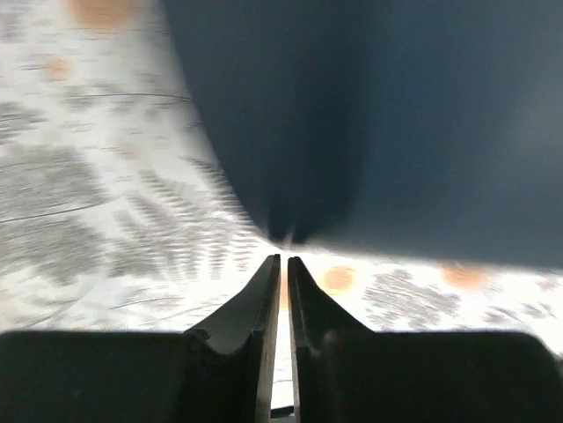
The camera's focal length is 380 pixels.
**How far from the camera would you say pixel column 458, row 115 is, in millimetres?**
roughly 256 mm

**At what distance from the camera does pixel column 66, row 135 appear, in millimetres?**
roughly 262 mm

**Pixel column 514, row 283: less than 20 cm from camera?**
nope

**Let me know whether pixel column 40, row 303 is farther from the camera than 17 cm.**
yep

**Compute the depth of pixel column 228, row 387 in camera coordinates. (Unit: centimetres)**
roughly 4.3 cm

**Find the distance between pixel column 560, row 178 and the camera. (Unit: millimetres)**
roughly 271 mm

